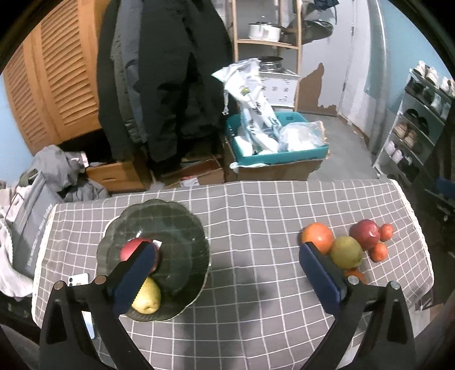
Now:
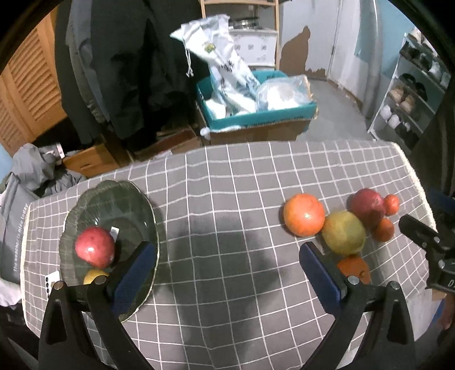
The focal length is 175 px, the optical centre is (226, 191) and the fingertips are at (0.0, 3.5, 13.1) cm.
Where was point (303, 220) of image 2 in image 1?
[316, 242]
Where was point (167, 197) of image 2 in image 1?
[210, 220]
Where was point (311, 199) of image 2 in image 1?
[323, 226]
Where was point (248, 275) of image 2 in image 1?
[275, 283]
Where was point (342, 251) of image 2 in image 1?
[345, 266]
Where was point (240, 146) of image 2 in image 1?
[269, 183]
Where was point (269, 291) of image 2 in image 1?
[289, 296]
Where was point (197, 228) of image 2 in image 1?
[236, 245]
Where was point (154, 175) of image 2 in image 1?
[197, 200]
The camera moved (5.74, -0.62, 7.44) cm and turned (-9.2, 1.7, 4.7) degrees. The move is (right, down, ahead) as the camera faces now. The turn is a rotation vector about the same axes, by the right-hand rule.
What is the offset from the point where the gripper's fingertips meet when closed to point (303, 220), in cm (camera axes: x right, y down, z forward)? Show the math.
In image 1: (316, 242)
Lens distortion: too large to triangulate
Depth ≈ 21.7 cm
Right of the camera ≈ 10.4 cm
Down from the camera ≈ 3.8 cm
Offset = (right, down, depth) - fingertips = (10.4, 3.8, 21.7) - (0.0, 3.5, 13.1) = (10.4, 0.3, 8.6) cm
Between the fingers? no
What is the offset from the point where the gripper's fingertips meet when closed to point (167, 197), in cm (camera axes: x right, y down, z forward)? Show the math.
In image 1: (210, 220)
Lens distortion: small
With the camera's turn undone = (210, 220) rotated by (9.2, -1.7, -4.7) degrees = (206, 193)
Parallax in x = 206 - 167 = 39 px
Pixels from centre = 206 - 226 = -20 px
Depth = (focal length × move right - pixels from centre × move ahead) / parallax = (175 × 5.74 - (-20) × 7.44) / 39 = (1004.5 - (-148.8)) / 39 = 1153.3 / 39 = 29.6 cm
Right of the camera ≈ -10.3 cm
Down from the camera ≈ 1.0 cm
Offset = (right, down, depth) - fingertips = (-10.3, 1.0, 29.6) - (0.0, 3.5, 13.1) = (-10.3, -2.5, 16.5) cm
Between the fingers? no
